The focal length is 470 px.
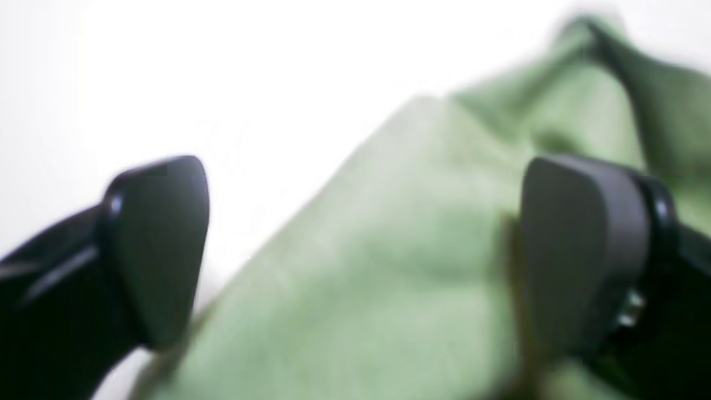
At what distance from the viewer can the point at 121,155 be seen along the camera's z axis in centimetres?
15.9

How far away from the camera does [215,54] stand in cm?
17.3

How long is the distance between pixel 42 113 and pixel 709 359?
0.191 m

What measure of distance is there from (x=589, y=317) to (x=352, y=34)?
0.138 meters

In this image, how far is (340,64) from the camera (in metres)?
0.173

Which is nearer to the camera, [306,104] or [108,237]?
[108,237]

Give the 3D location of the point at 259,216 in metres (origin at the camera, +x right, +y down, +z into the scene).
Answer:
(-0.031, 0.006, 0.153)

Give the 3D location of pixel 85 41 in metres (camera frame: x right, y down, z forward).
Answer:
(-0.097, -0.057, 0.173)

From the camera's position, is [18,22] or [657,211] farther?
[18,22]

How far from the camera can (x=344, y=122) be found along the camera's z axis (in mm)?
166

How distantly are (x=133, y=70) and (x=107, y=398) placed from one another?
4.28 inches

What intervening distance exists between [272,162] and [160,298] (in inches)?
3.26

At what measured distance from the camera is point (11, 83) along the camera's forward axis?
0.166 meters

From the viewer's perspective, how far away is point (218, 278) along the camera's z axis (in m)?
0.146

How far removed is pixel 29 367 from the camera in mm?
61

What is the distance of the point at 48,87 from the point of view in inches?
6.55

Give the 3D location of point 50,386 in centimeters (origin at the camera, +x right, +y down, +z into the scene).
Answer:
(-4.1, 2.5, 6.4)

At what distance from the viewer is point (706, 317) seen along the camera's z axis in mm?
61

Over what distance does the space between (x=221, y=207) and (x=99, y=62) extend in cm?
7.1
